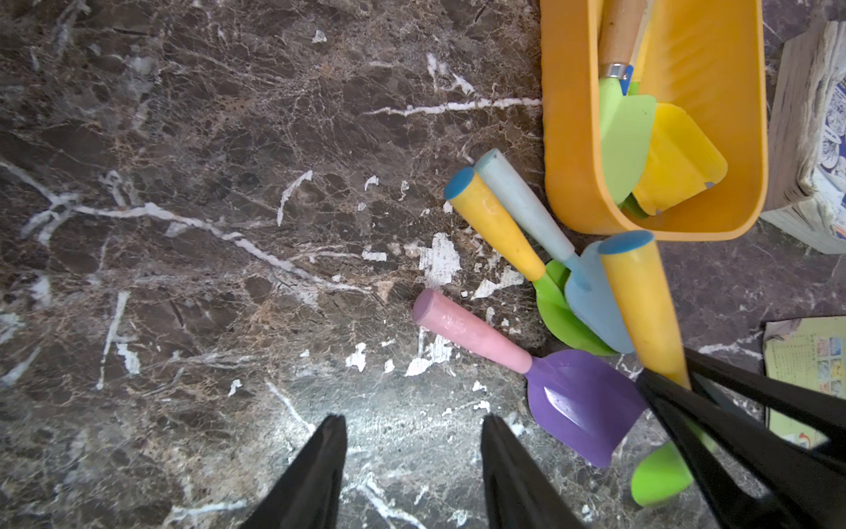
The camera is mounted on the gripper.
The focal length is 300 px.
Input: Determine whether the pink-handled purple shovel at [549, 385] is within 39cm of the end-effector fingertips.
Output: yep
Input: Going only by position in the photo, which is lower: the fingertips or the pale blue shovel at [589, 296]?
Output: the fingertips
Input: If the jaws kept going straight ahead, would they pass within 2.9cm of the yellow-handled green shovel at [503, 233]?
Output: nope
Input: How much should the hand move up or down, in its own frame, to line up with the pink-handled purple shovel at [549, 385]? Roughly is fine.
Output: down by 0.10m
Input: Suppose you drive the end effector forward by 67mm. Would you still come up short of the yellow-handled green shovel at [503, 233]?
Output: yep
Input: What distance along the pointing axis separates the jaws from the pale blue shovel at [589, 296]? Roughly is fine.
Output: 0.14m
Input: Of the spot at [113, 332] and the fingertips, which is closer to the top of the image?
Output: the spot at [113, 332]
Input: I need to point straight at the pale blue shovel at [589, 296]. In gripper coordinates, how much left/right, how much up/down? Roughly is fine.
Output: right by 0.14m; down by 0.04m
